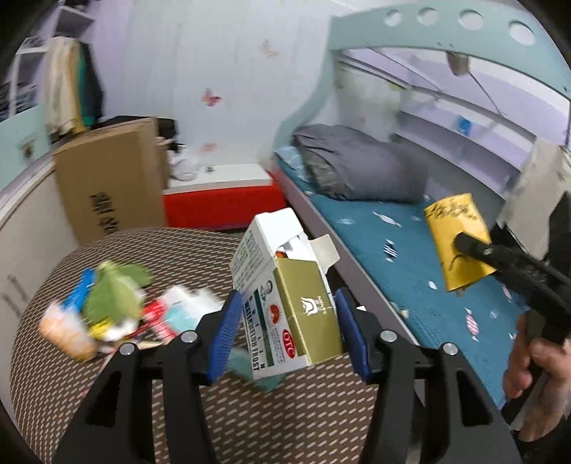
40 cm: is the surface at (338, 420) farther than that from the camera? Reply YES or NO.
NO
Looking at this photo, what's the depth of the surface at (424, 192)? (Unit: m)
1.340 m
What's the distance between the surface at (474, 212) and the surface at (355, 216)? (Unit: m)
0.937 m
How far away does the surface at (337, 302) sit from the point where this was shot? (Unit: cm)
9.8 cm
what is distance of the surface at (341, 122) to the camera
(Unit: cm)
157.7 cm
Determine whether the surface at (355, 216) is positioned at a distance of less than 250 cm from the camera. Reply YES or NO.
YES
